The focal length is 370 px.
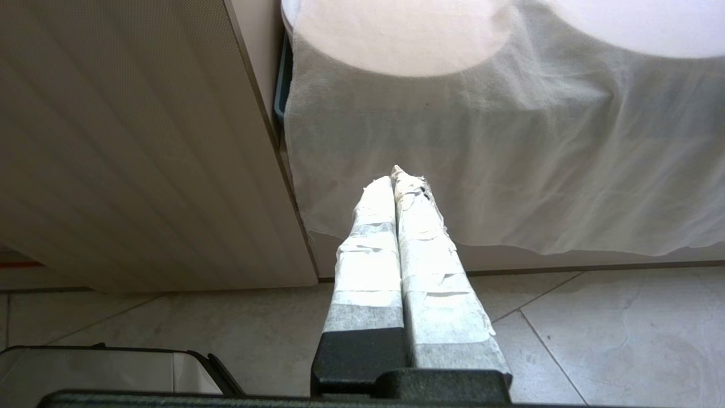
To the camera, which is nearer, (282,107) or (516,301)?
(282,107)

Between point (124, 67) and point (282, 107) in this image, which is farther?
point (282, 107)

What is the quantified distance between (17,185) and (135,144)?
157 mm

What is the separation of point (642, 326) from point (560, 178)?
473 millimetres

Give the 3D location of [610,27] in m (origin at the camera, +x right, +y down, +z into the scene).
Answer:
(0.243, -0.174, 0.351)

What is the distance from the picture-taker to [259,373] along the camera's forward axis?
648mm

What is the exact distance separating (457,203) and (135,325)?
0.657m

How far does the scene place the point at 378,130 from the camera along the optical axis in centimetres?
35.4

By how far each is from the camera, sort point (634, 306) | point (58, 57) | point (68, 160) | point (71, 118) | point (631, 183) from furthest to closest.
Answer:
point (634, 306) > point (631, 183) > point (68, 160) > point (71, 118) > point (58, 57)

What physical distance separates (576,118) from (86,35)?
417 millimetres

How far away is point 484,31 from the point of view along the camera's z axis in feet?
1.175

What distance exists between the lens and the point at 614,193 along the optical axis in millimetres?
457

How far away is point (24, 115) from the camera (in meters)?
0.301

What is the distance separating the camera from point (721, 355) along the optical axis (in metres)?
0.647

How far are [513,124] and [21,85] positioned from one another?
1.360 feet

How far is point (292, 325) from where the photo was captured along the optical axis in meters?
0.691

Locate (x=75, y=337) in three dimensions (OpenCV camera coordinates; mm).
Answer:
(-551, 254, 689)

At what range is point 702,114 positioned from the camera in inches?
14.35

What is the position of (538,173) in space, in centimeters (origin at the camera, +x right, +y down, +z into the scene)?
(19.8, -3.6, 40.7)

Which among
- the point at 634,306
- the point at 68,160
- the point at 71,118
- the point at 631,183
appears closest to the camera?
the point at 71,118

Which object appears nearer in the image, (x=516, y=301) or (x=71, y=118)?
(x=71, y=118)

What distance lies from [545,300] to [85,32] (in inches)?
30.44

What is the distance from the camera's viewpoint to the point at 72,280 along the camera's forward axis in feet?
2.214
